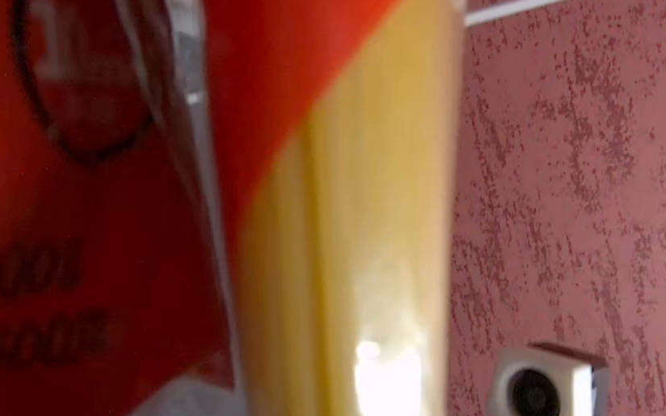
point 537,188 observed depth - 503 millimeters
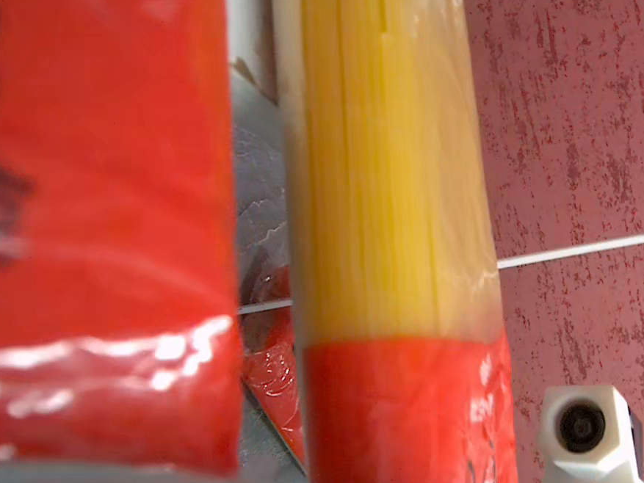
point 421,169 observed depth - 83 millimeters
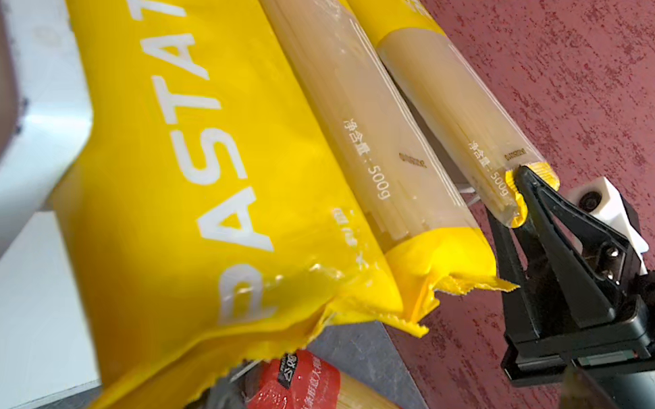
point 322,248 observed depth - 119 millimeters
